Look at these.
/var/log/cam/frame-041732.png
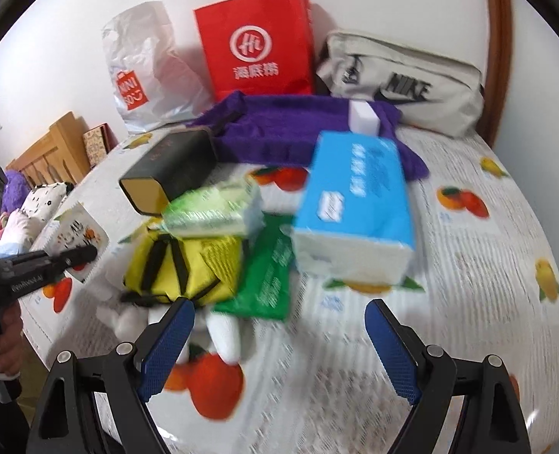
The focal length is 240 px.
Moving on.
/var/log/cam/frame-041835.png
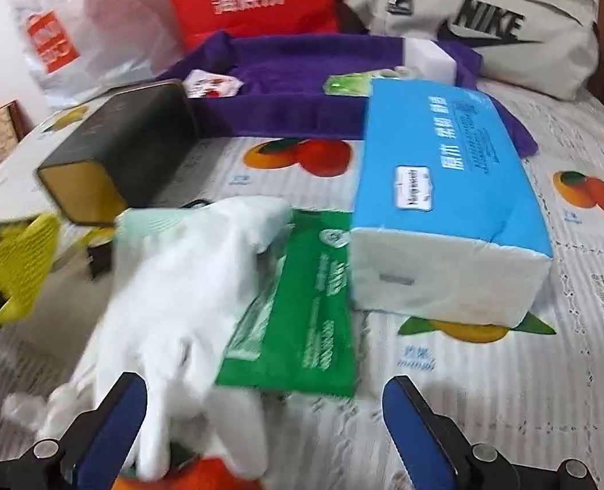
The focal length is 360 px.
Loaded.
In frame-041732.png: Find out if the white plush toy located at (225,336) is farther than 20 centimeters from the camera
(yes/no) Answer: No
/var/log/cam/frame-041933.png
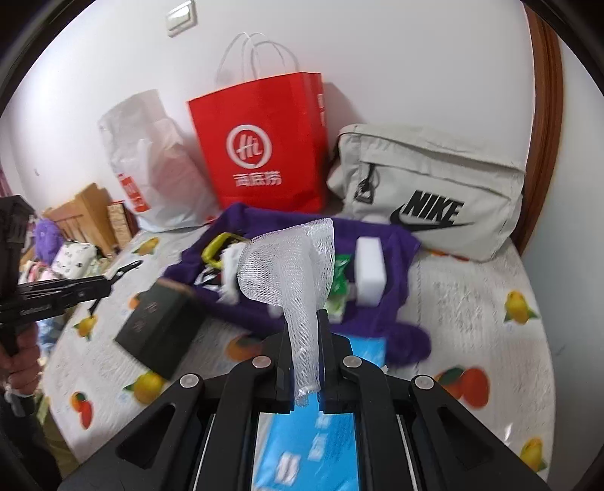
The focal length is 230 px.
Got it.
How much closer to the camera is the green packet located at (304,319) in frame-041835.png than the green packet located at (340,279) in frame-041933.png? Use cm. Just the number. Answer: 13.0
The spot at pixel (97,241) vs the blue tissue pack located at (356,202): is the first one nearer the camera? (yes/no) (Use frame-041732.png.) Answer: No
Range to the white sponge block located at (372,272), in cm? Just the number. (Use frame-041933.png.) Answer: 26.6
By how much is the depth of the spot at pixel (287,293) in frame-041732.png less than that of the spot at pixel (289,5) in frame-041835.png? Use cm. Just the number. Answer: 22.8
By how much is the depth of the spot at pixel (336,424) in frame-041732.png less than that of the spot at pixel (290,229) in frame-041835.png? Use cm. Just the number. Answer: 9.1
